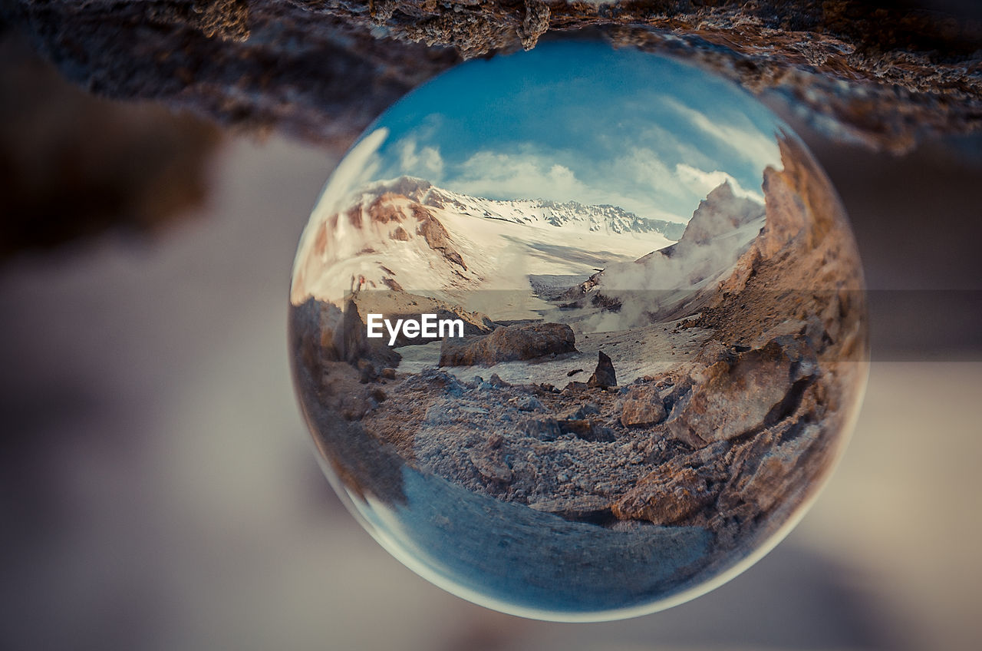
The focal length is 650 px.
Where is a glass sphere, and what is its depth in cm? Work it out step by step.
Pixel: (577, 329)
Opposite edges: (290, 310), (863, 349)
Size in pixels = sqrt((863 - 290)^2 + (349 - 310)^2) = 574 px
Physical size ≈ 8.0 cm
Distance = focal length * physical size / size in pixels = 650 * 8.0 / 574 = 9.1 cm
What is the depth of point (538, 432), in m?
0.087
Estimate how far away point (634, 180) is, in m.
0.085
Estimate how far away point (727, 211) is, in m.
0.087
